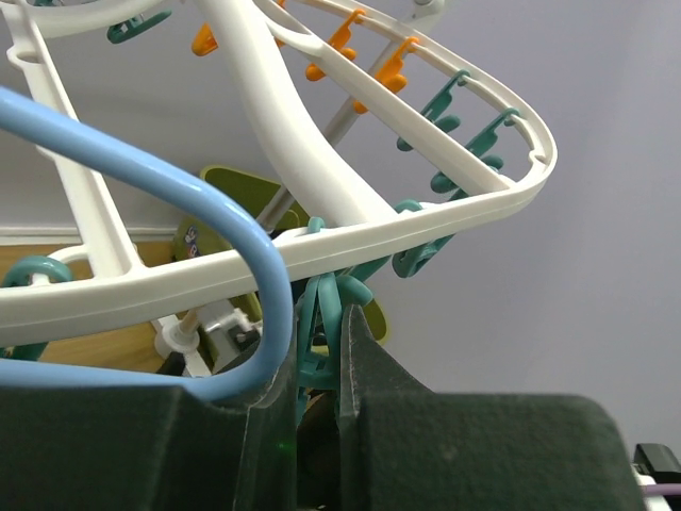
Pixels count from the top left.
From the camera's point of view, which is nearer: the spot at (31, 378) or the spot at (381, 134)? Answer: the spot at (31, 378)
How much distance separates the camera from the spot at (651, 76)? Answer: around 58.0 cm
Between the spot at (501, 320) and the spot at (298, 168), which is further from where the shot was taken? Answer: the spot at (501, 320)
